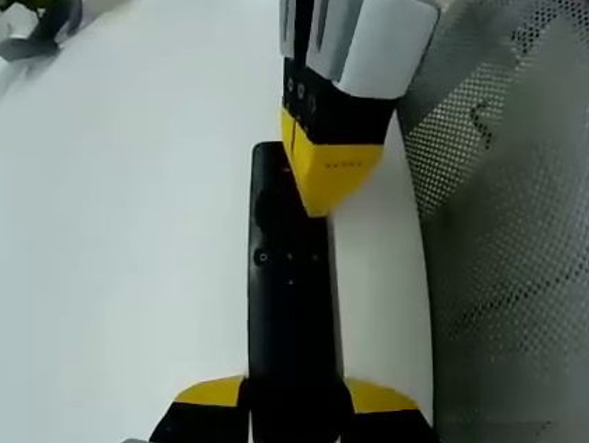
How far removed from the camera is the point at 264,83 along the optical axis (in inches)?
7.95

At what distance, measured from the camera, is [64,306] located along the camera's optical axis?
135 mm

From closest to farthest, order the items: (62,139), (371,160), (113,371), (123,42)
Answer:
(371,160), (113,371), (62,139), (123,42)

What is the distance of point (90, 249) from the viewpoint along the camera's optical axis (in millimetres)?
151

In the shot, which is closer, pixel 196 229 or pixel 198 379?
pixel 198 379

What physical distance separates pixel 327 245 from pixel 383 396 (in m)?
0.073

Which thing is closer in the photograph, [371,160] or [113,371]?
[371,160]

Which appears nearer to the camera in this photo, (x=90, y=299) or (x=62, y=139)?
(x=90, y=299)

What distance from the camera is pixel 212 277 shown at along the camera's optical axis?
0.469 ft

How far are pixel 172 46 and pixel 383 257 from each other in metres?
0.270

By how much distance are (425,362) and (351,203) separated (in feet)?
0.296

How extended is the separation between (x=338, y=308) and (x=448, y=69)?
160mm

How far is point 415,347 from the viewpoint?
0.402ft

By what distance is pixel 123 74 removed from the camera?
0.224 metres

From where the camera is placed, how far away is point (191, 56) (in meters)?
0.225

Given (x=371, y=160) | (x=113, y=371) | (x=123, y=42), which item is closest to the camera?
(x=371, y=160)

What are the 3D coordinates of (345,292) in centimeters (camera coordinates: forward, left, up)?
(13.6, -2.4, -3.4)

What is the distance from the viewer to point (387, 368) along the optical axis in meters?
0.120

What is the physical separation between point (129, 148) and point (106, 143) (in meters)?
0.027

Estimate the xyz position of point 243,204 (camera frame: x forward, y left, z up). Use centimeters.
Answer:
(15.9, 2.8, 0.9)

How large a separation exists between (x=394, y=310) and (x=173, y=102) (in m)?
0.204

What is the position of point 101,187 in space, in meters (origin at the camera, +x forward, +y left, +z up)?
(0.169, 0.131, 0.024)

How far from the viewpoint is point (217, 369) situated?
12.4cm
